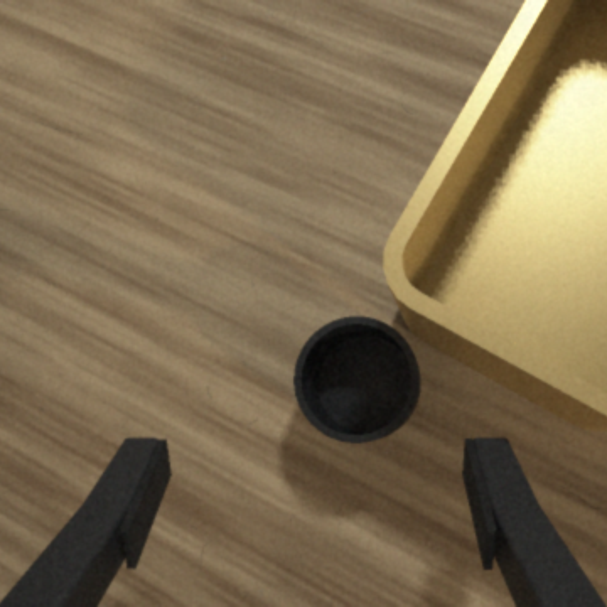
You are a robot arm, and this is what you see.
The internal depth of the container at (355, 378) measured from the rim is 2 cm.
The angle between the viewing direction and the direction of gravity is 16°.
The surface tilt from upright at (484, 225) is 90°.
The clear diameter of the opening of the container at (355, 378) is 3 cm.
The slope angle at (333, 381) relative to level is 0°.
